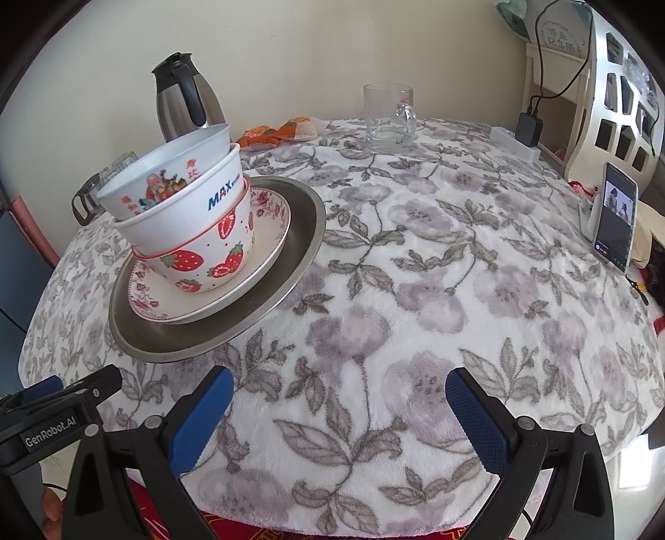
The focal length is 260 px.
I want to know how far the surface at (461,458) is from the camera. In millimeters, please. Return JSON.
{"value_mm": 134}
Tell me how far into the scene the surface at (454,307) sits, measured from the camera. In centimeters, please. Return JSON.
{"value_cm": 20.2}
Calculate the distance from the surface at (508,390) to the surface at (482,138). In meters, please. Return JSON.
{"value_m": 0.496}
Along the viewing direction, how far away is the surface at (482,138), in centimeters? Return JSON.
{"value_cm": 39.8}
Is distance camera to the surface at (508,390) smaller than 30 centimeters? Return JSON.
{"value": true}
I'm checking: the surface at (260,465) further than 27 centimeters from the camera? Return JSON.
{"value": false}
